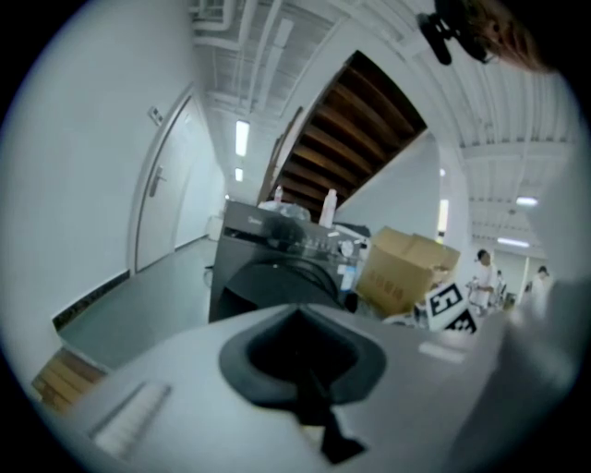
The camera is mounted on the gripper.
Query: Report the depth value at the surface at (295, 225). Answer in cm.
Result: The surface at (295, 225) sits about 49.3 cm away.
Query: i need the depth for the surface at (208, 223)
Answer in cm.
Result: Maybe 341.5 cm.
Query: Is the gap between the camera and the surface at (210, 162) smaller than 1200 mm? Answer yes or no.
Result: No.
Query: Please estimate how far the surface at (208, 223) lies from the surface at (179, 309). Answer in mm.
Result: 3102 mm or so.
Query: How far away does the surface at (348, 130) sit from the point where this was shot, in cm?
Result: 127.2 cm or so.
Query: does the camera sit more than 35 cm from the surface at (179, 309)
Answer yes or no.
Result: Yes.
